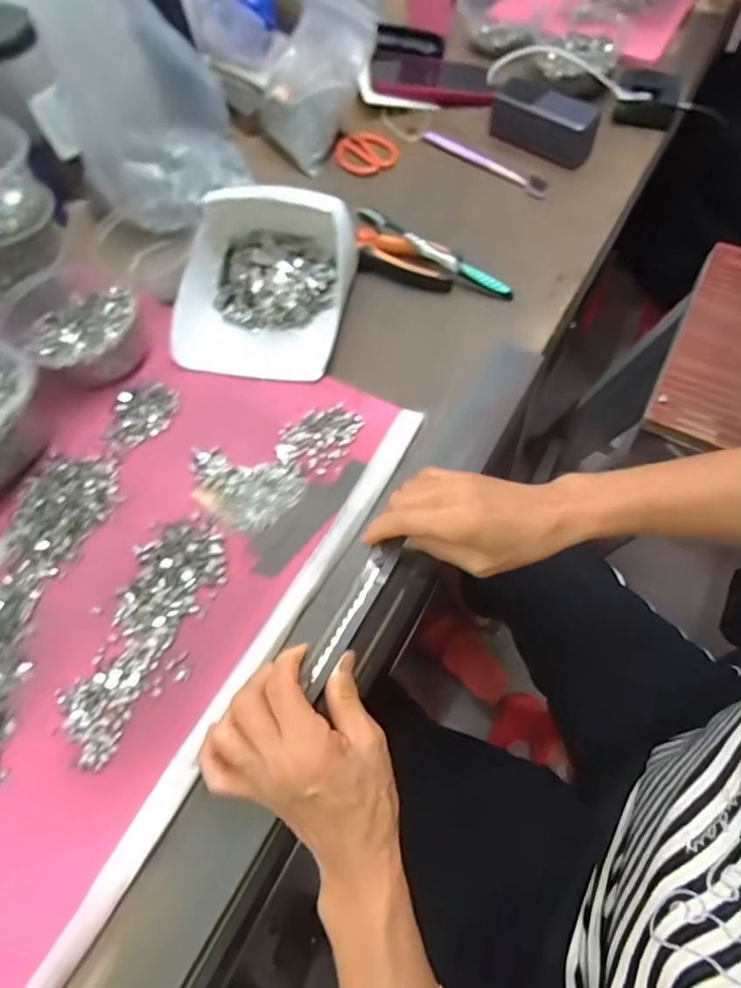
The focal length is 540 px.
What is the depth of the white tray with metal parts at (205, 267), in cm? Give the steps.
Edges: (266, 184), (266, 381)
Real size parallel to the image plane ≈ 18.6 cm
Apparent size = 381 − 184 = 197 px
Distance from the camera = focal length × real size ÷ apparent size = 540 × 18.6 ÷ 197 = 51.0 cm
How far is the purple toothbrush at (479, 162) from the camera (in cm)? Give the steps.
Edges: (421, 135), (546, 193)
Real size parallel to the image plane ≈ 17.1 cm
Apparent size = √((546 − 421)² + (193 − 135)²) = 138 px
Distance from the camera = focal length × real size ÷ apparent size = 540 × 17.1 ÷ 138 = 66.9 cm
